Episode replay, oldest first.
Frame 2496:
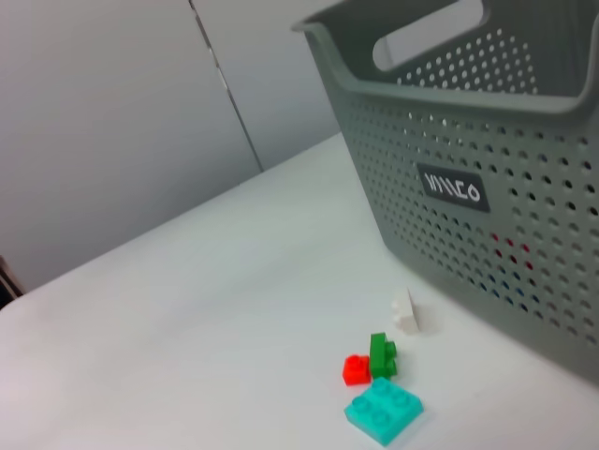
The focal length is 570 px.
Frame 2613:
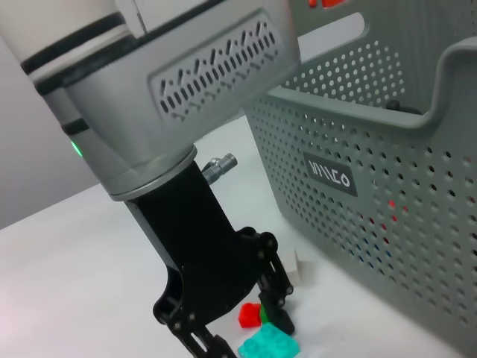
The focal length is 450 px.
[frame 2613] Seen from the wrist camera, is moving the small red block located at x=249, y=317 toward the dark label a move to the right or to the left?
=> Right.
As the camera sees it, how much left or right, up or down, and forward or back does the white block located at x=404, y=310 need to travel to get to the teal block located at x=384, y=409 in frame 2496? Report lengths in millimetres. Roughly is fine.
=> Left: 22 mm, down: 45 mm and back: 59 mm.
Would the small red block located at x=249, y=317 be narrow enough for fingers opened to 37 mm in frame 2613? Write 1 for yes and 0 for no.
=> 1
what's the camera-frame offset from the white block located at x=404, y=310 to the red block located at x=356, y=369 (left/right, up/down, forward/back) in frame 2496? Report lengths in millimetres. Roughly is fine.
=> Left: 34 mm, down: 32 mm and back: 26 mm.
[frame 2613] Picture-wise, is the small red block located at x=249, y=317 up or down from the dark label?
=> Down.
